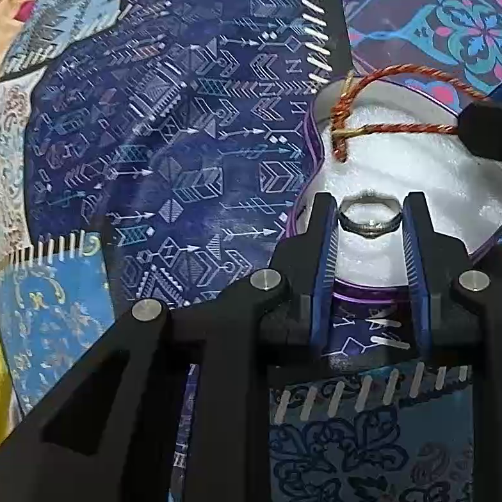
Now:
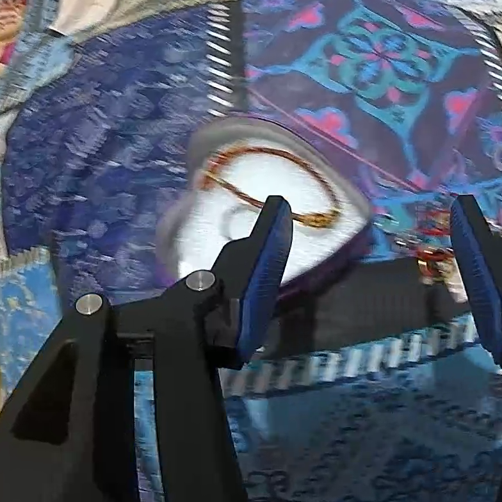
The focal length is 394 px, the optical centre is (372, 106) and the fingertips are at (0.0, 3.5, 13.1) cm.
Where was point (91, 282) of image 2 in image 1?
[164, 278]
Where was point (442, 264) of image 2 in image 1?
out of view
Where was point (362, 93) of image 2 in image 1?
[470, 67]
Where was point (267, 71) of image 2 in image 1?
[370, 36]
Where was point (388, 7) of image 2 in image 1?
out of view
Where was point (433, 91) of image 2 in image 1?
out of view
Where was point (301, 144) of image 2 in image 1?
[442, 113]
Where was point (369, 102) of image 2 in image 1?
[478, 77]
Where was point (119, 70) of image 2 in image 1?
[191, 21]
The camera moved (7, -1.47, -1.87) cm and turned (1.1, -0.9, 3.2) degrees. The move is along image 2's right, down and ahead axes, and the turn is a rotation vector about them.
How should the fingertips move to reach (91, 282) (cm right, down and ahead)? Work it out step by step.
Same point in image 1: (164, 278)
Lens distortion: too large to triangulate
Depth by eye ≈ 15.3 cm
Right of the camera ≈ -14.8 cm
Down from the camera ≈ 9.3 cm
Offset = (right, down, depth) − fingertips = (-14.8, 9.3, 15.3) − (0.0, 3.5, 13.1) = (-14.8, 5.8, 2.2) cm
Between the fingers? no
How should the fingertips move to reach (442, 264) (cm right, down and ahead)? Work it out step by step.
Same point in image 1: out of view, so can't triangulate
Depth by eye ≈ 19.7 cm
Right of the camera ≈ 3.7 cm
Down from the camera ≈ 8.5 cm
Offset = (right, down, depth) − fingertips = (3.7, 8.5, 19.7) − (0.0, 3.5, 13.1) = (3.7, 5.0, 6.6) cm
Between the fingers? no
